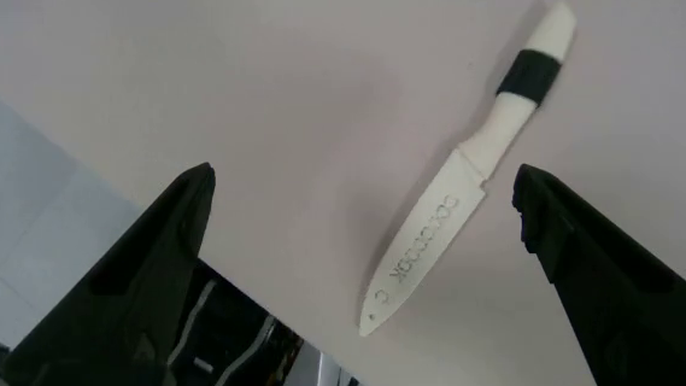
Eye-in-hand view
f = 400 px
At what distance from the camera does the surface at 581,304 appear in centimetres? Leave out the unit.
9.0
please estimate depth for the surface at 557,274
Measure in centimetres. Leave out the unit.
10.1
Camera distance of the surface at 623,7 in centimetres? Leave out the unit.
20.8
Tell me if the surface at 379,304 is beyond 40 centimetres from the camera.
no
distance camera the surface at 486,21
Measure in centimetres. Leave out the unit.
21.5
